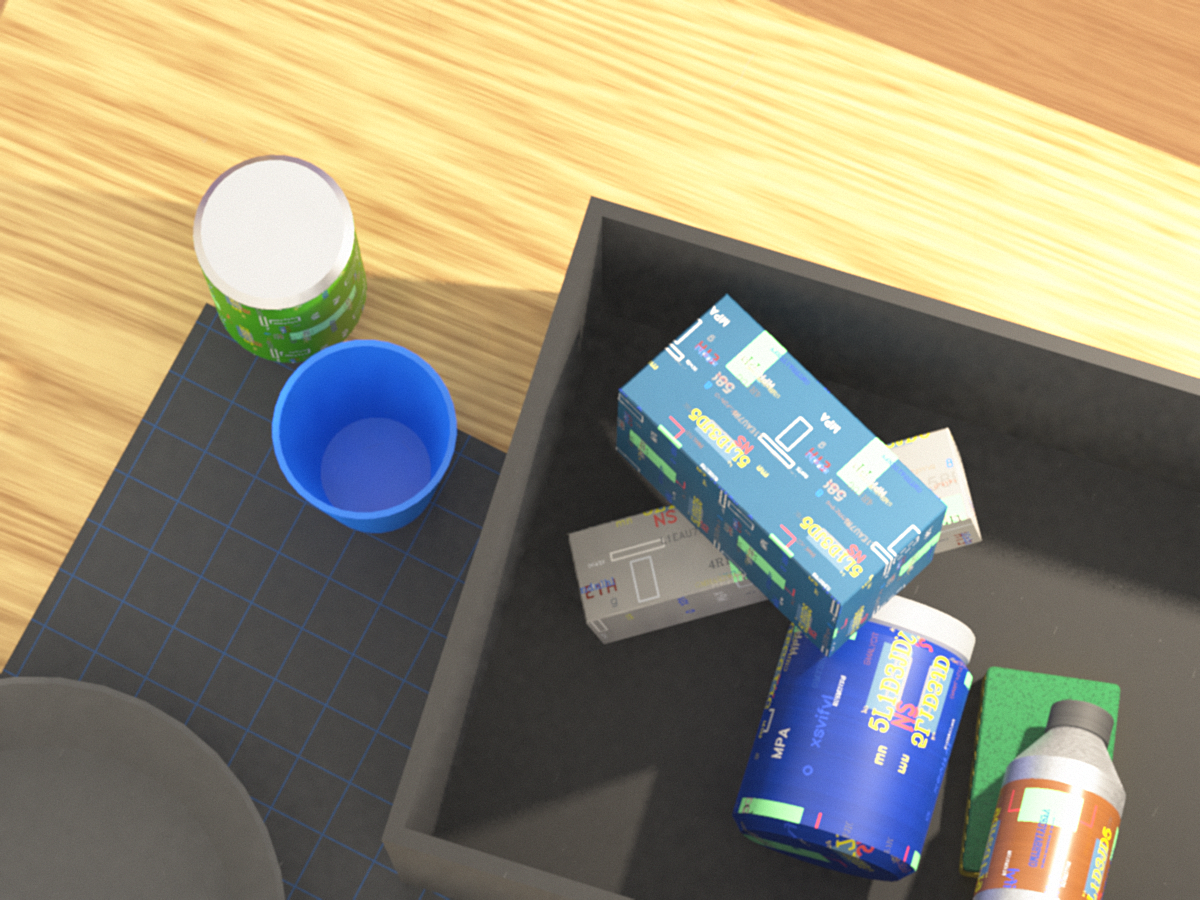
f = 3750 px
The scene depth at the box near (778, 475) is 165cm.
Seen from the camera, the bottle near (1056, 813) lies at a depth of 169cm.
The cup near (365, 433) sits 181cm from the camera.
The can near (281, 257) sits 172cm from the camera.
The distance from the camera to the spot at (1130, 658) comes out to 179cm.
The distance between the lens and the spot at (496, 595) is 172cm.
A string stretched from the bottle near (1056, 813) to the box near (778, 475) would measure 20cm.
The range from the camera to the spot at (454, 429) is 172cm.
